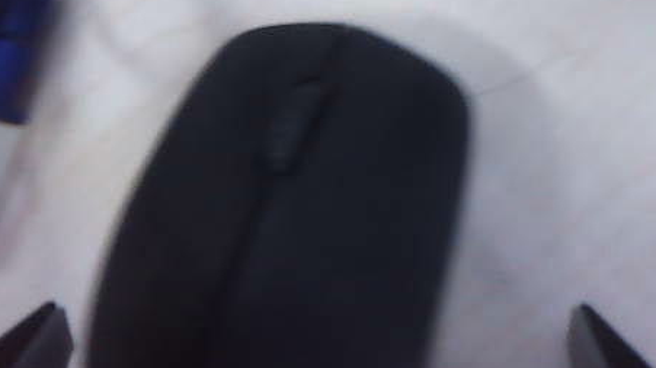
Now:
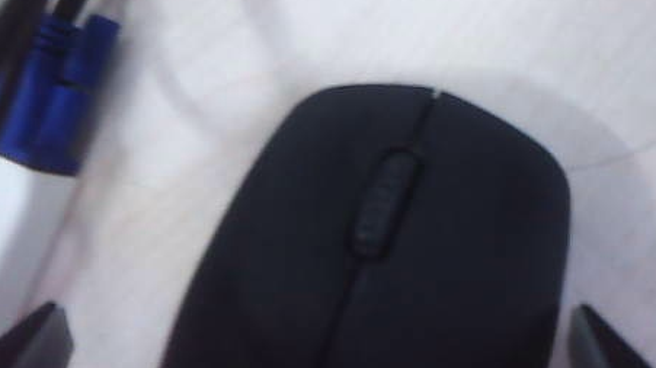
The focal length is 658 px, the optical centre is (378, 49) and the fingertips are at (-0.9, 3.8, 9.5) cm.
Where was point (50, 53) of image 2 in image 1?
out of view
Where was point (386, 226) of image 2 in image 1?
[295, 146]
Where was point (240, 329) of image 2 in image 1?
[165, 244]
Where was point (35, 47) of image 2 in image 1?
out of view
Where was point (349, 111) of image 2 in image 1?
[269, 47]
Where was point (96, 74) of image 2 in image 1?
[37, 29]
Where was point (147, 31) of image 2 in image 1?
out of view
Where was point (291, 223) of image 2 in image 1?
[210, 148]
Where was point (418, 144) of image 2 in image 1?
[328, 73]
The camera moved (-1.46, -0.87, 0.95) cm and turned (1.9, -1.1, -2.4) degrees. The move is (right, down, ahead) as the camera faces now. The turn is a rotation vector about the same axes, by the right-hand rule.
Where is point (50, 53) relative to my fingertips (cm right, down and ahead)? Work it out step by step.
Match in image 1: out of view, so can't triangulate
Depth by eye: about 15.2 cm
Right of the camera = (x - centre x) * depth / focal length = (50 - 378) * 15.2 / 658 = -7.6 cm
Down from the camera = (y - centre y) * depth / focal length = (53 - 49) * 15.2 / 658 = 0.1 cm
From the fingertips = (right, down, depth) - fingertips = (-7.6, 0.1, 15.2) - (-0.9, 3.8, 9.5) = (-6.7, -3.7, 5.7) cm
Between the fingers? no
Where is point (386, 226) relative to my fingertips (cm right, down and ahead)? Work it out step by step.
Match in image 1: (295, 146)
Lens distortion: small
Without the rotation = (295, 146) rotated by (-1.9, 1.1, 2.4) degrees = (303, 165)
Shift in x = 303 - 386 = -83 px
Pixels from centre = 303 - 378 = -75 px
Depth = (focal length * move right - pixels from centre * move ahead) / shift = (658 * (-1.46) - (-75) * 0.95) / (-83) = (-960.68 - (-71.25)) / (-83) = -889.43 / (-83) = 10.7 cm
Right of the camera = (x - centre x) * depth / focal length = (386 - 378) * 10.7 / 658 = 0.1 cm
Down from the camera = (y - centre y) * depth / focal length = (226 - 49) * 10.7 / 658 = 2.9 cm
From the fingertips = (right, down, depth) - fingertips = (0.1, 2.9, 10.7) - (-0.9, 3.8, 9.5) = (1.0, -0.9, 1.2) cm
Between the fingers? no
